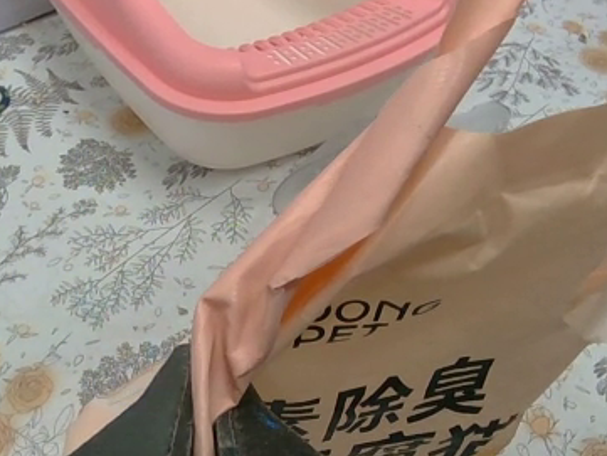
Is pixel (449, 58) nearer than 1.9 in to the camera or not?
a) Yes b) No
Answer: b
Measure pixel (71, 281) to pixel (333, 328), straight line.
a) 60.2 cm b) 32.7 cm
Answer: b
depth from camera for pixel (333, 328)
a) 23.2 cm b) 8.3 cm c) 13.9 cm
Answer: c
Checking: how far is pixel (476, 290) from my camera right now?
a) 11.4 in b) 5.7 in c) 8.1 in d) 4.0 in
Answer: b
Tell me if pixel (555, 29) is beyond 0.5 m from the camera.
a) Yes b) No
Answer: a
